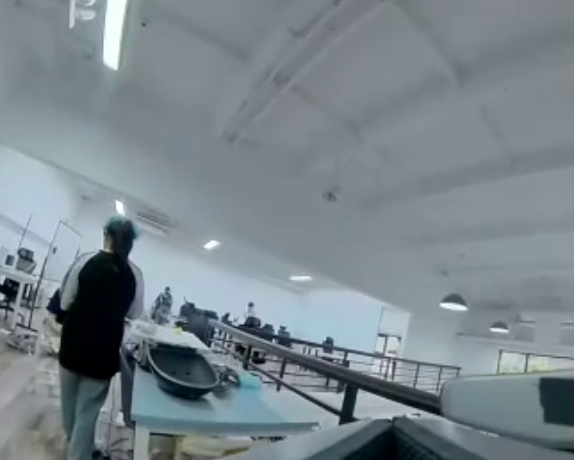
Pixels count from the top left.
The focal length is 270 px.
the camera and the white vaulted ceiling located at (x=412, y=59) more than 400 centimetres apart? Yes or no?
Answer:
No.
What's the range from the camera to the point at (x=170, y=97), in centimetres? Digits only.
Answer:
348.7
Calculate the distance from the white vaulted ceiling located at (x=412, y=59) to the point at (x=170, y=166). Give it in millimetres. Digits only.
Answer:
3035
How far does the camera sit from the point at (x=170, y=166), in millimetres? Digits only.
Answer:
3691
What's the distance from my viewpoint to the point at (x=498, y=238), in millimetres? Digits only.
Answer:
3665
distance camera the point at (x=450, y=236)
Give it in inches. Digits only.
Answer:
177.1
